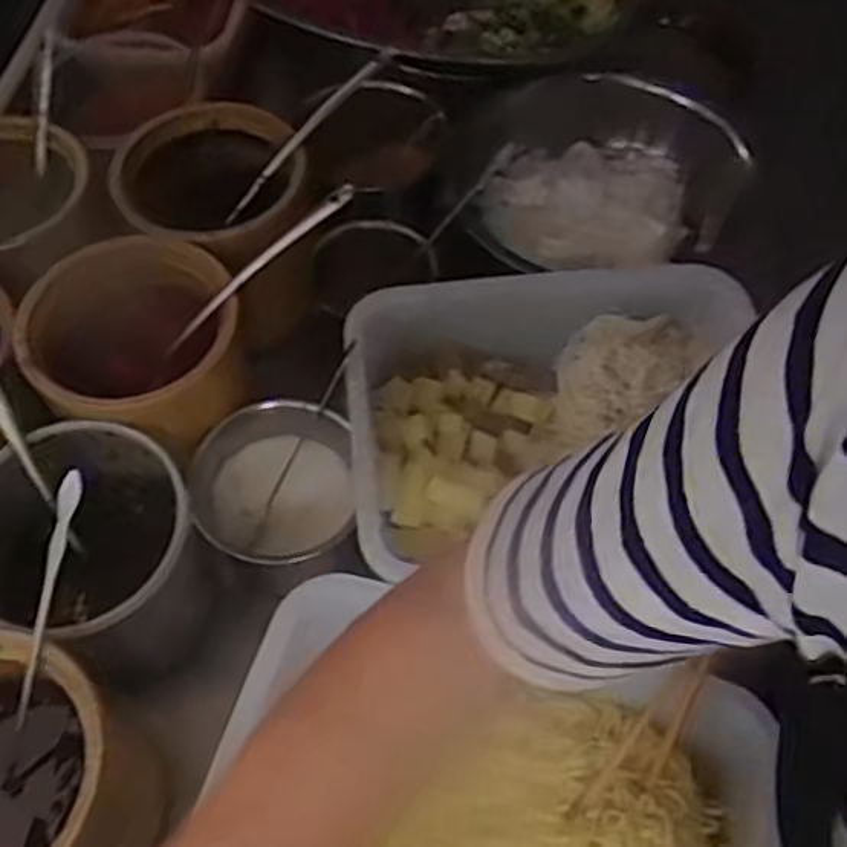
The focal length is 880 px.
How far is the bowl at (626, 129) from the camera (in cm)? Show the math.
Opposite edges: (473, 171), (747, 143)
Real size ≈ 27.4 cm
Size in pixels = √((747 − 473)² + (171 − 143)²) = 275 px
Depth = focal length × real size ÷ size in pixels = 880 × 27.4 ÷ 275 = 87.7 cm
